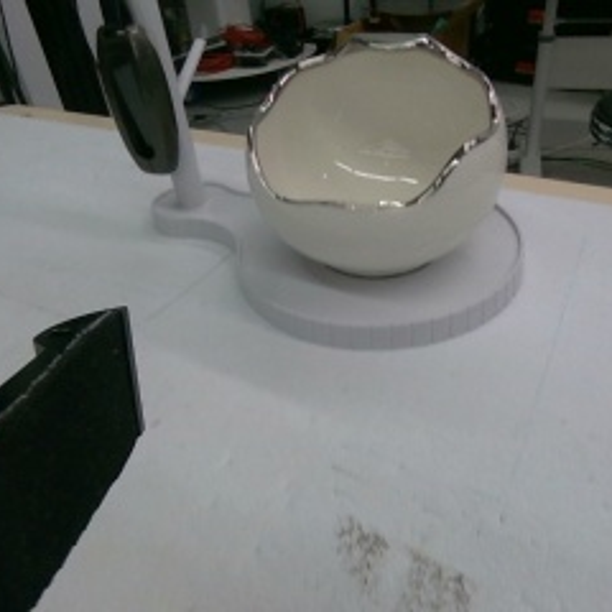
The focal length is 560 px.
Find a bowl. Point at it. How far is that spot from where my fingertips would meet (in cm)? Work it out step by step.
Where the fingertips would meet: at (384, 337), depth ≈ 11.2 cm
Bowl: at (376, 133), depth ≈ 33.7 cm
Forward = object depth − fingertip depth = 33.7 − 11.2 = 22.5 cm
Right of the fingertips ≈ 1.3 cm
Down from the fingertips ≈ -11.1 cm
Distance = √(forward² + right² + down²) = √(22.5² + 1.3² + (-11.1)²) = 25.1 cm
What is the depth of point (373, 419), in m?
0.241
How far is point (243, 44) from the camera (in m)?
2.899
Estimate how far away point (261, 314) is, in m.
0.303
